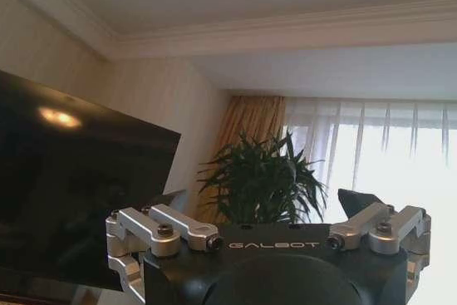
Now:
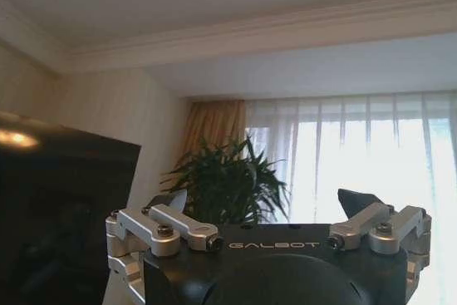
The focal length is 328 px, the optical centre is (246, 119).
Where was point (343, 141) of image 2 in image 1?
[386, 147]
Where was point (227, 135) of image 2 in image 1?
[265, 131]
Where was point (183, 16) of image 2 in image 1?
[231, 7]
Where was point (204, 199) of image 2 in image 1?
[240, 193]
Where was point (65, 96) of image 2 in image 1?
[111, 81]
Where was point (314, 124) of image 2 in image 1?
[355, 127]
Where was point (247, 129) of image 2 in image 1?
[285, 126]
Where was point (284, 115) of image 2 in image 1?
[325, 115]
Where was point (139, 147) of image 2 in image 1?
[178, 135]
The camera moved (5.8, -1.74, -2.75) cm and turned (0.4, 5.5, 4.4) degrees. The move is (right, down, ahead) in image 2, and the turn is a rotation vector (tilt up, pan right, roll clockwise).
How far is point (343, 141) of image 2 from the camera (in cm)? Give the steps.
In image 1: (386, 147)
Lens distortion: small
Corrected for the turn = (386, 147) rotated by (-0.4, -5.5, -4.4) degrees = (352, 139)
Disparity in x = 352 - 343 = 9 px, too small to triangulate
Depth by eye ≈ 248.0 cm
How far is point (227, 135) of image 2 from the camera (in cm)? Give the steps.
In image 1: (265, 131)
Lens distortion: small
Corrected for the turn = (265, 131) rotated by (-0.4, -5.5, -4.4) degrees = (234, 133)
Disparity in x = 234 - 227 = 7 px, too small to triangulate
Depth by eye ≈ 268.1 cm
